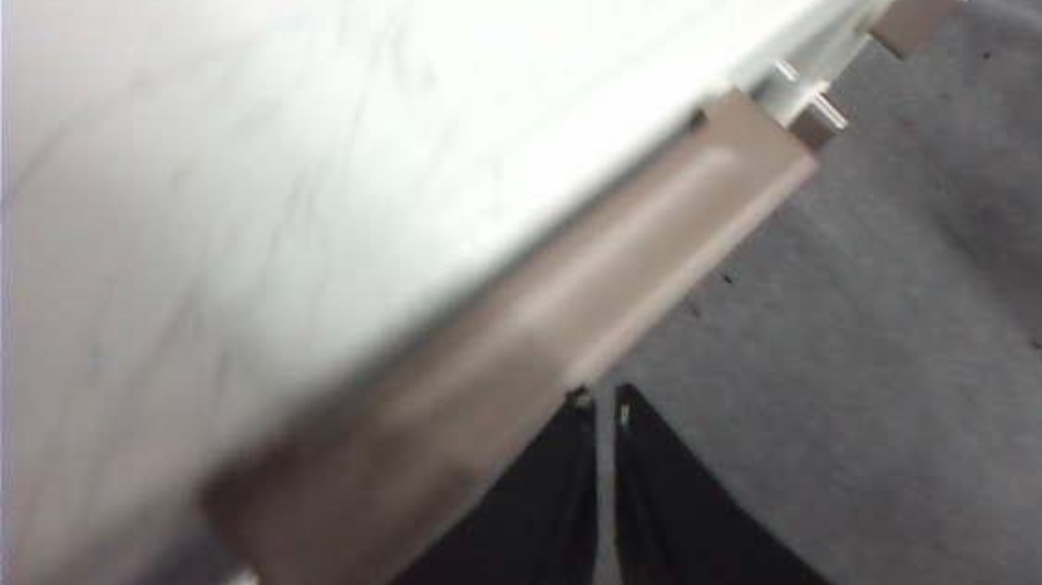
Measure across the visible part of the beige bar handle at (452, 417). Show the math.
Physical size: about 13.3 cm
Edge pixels: (254, 569), (806, 148)
Size in the image = sqrt((806 - 254)^2 + (569 - 148)^2) = 694 px
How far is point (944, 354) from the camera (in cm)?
40.4
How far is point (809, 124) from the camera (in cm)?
33.5
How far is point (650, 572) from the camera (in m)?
0.083
